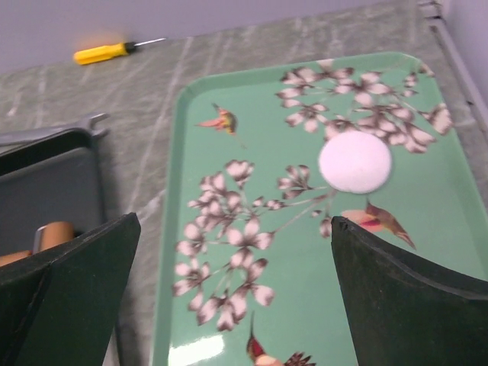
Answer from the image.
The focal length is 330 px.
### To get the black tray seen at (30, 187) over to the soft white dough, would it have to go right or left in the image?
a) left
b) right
b) right

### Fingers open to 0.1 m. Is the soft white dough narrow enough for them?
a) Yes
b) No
a) Yes

